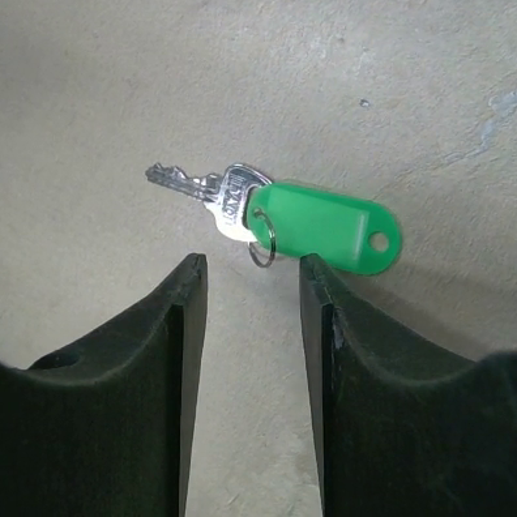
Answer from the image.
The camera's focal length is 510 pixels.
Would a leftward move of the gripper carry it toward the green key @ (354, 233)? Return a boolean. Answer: false
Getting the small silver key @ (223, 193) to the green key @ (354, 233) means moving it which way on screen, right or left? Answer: right
